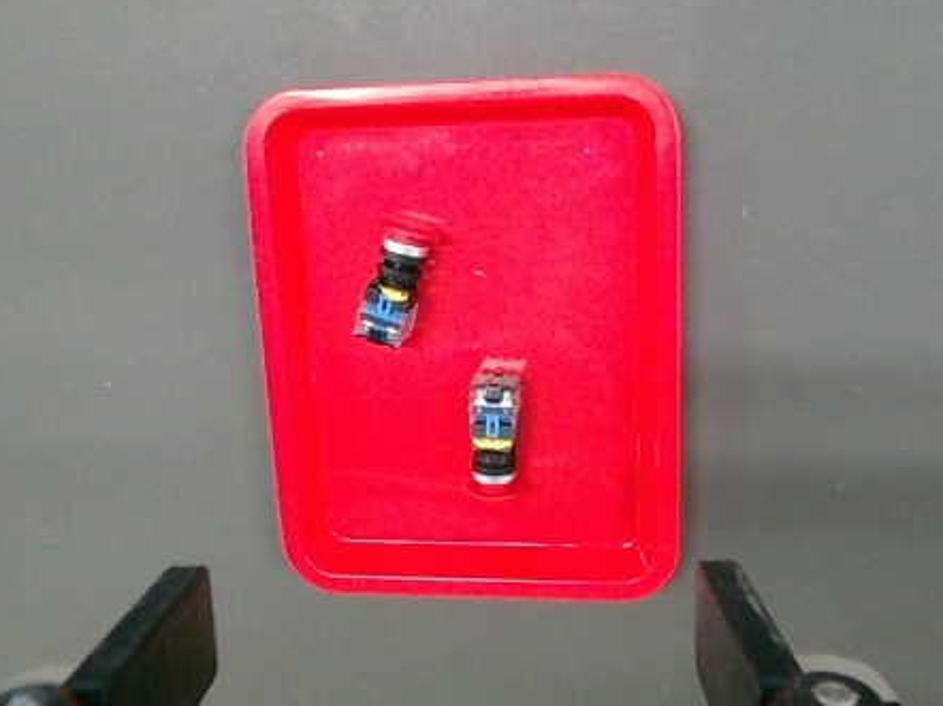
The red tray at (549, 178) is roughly 26.7 centimetres across.
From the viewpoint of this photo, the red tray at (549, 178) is 51.5 centimetres away.
